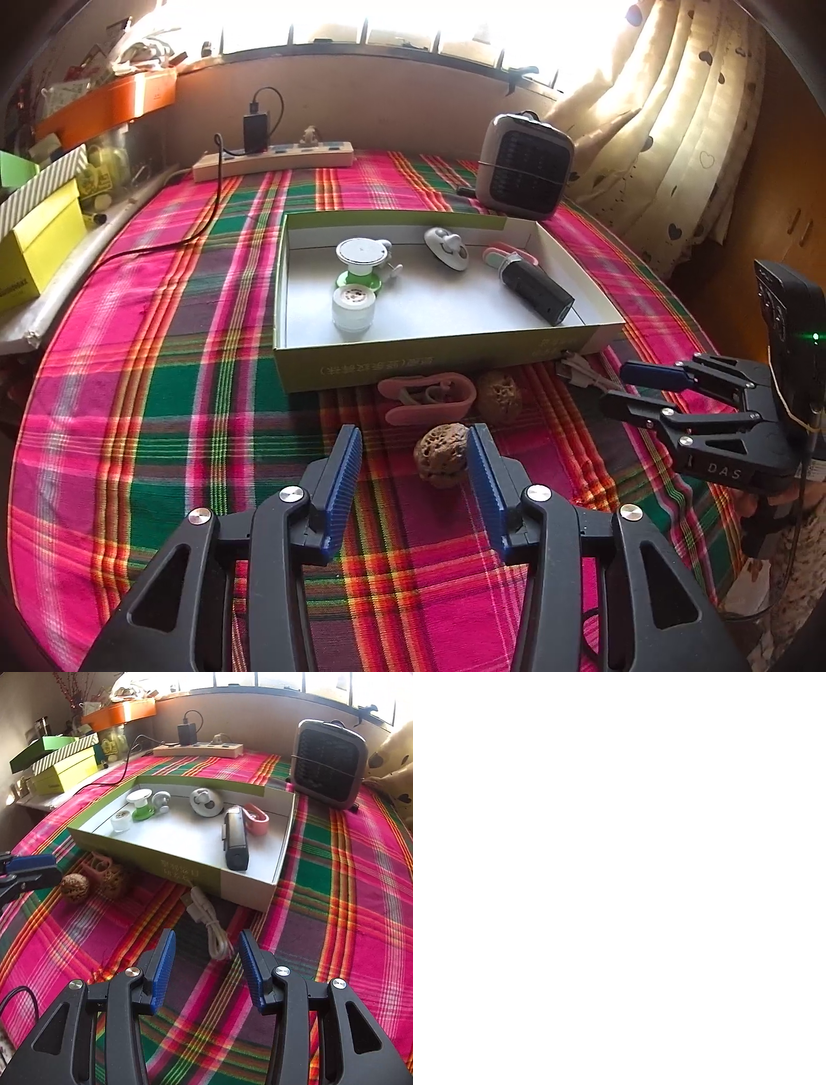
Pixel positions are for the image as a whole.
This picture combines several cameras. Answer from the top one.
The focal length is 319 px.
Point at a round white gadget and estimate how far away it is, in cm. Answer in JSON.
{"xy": [447, 249], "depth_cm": 24.6}
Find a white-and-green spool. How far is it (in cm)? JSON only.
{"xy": [361, 264], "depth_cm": 19.4}
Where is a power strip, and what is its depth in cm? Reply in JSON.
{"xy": [274, 158], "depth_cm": 37.1}
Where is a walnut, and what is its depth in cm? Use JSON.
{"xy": [442, 461], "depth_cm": 12.8}
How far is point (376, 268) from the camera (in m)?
0.23
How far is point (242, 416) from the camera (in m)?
0.15
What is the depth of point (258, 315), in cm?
19.6
